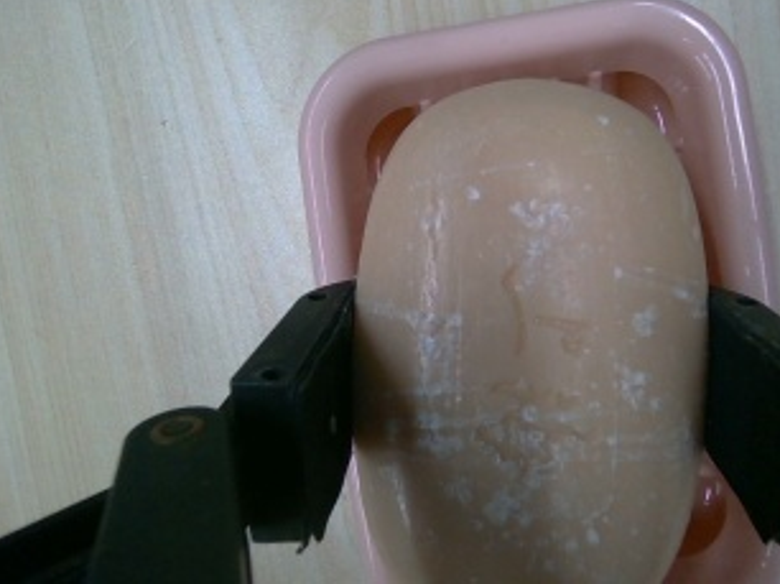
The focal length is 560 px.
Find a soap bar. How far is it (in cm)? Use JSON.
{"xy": [531, 337], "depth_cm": 7.2}
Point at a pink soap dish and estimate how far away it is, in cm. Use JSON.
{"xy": [638, 47], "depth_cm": 10.1}
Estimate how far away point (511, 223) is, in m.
0.073
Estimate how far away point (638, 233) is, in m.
0.075
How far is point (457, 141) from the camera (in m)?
0.077
